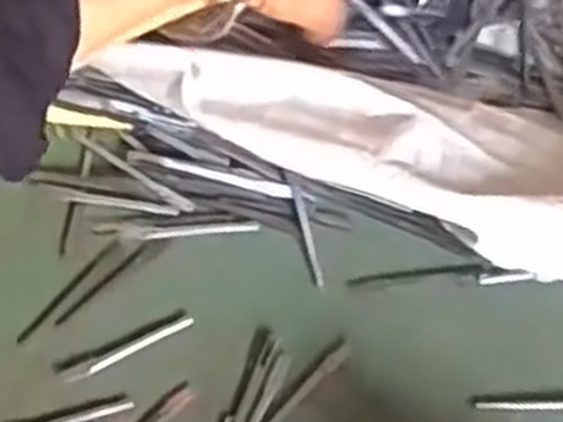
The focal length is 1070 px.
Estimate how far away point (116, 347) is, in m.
0.503
